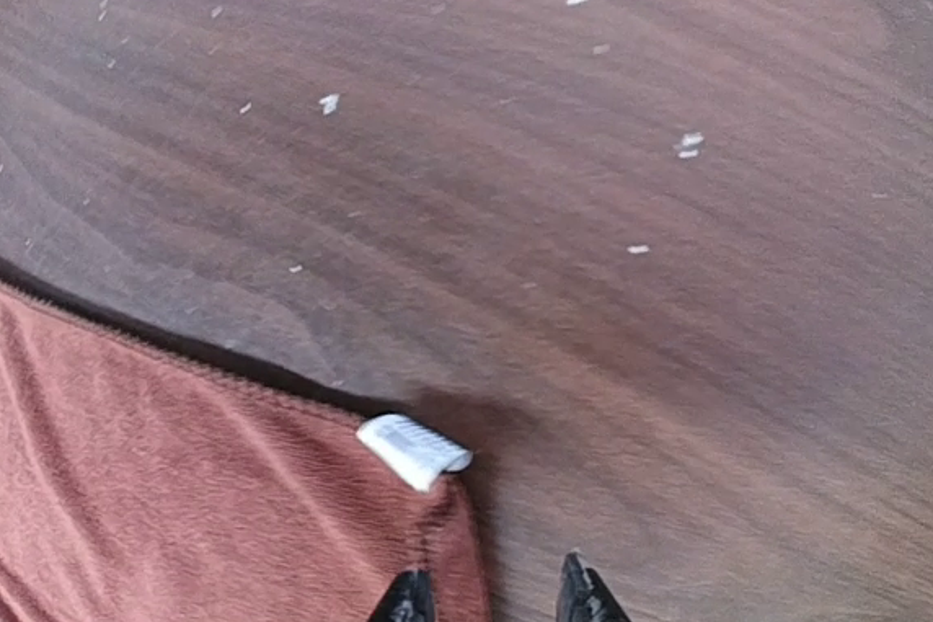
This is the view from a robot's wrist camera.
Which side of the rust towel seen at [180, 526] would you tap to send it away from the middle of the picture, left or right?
right
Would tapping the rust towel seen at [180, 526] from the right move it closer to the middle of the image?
no
